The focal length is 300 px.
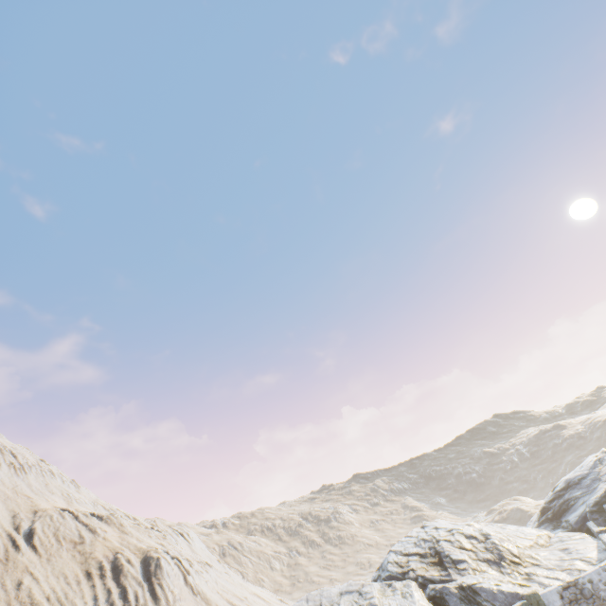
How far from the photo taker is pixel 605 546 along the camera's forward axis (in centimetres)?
2023

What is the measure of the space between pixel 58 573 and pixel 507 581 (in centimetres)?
4178

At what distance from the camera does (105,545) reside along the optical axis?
123 ft

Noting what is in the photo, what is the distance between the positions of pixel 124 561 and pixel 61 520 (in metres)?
12.5

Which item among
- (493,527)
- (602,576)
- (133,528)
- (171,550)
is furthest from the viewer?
(133,528)

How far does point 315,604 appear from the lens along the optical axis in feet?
63.7

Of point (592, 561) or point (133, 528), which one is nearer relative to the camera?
point (592, 561)

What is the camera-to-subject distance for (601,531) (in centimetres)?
2033

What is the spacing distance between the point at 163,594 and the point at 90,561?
32.6ft

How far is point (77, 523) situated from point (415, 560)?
144 ft

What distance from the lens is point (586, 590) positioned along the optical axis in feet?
48.9

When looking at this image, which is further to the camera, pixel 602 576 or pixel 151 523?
pixel 151 523

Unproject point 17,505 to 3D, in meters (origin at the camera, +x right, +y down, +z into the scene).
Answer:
(-39.63, 28.06, 42.06)

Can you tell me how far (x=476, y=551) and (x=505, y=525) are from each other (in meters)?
11.2

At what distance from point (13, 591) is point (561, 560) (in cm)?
4623

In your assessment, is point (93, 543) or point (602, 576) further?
point (93, 543)

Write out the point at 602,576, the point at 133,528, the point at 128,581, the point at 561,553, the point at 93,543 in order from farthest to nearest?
the point at 133,528 → the point at 93,543 → the point at 128,581 → the point at 561,553 → the point at 602,576

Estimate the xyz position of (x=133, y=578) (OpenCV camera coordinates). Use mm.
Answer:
(-18129, 29504, 32500)

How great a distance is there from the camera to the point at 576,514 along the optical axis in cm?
2733

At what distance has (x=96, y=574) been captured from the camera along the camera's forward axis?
107 ft

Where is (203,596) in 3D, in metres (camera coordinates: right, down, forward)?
(-11.08, 32.49, 33.59)

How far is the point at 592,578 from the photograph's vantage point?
1518 centimetres

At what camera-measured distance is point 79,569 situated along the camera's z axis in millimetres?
32938
